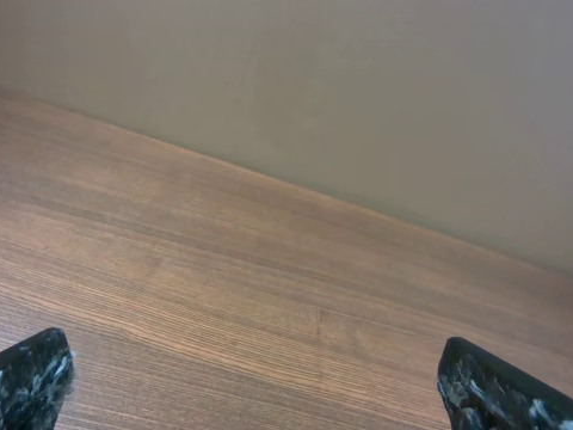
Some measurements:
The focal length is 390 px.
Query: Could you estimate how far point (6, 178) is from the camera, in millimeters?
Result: 393 millimeters
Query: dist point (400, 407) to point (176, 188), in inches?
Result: 14 inches
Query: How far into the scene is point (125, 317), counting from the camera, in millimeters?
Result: 299 millimeters
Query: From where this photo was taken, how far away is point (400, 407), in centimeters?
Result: 32 centimeters
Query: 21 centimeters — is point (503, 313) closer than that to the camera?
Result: Nope
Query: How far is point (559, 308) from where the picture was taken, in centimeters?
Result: 58 centimeters
